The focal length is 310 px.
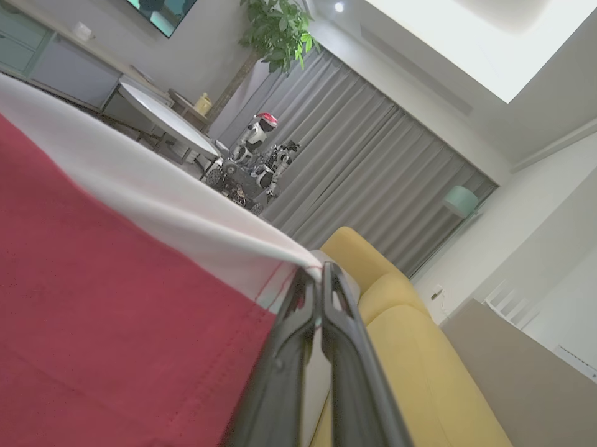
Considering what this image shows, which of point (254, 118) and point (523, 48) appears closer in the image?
point (523, 48)

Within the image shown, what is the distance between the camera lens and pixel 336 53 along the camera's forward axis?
375.8 cm

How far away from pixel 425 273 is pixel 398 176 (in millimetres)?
1239

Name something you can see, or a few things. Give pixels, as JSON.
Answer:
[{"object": "garment", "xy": [41, 249]}]

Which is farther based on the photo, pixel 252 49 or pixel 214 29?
pixel 252 49

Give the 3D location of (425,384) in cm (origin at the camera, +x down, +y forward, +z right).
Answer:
(34.1, 60.7, 26.7)

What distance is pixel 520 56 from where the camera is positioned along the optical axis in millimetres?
2117

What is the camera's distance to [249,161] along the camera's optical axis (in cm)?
369.6

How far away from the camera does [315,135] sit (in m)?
3.87

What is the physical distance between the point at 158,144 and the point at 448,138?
3009 millimetres

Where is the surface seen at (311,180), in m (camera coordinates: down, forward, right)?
(-0.522, 3.854, 0.169)

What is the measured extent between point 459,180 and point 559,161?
4.444 ft

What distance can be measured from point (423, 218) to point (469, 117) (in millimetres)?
1162

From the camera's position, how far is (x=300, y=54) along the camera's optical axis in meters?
3.40

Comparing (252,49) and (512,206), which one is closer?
(512,206)

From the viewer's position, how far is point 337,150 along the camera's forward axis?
12.429ft

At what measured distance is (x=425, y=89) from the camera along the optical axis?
3.49 m

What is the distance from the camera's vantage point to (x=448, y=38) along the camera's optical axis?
8.374 ft
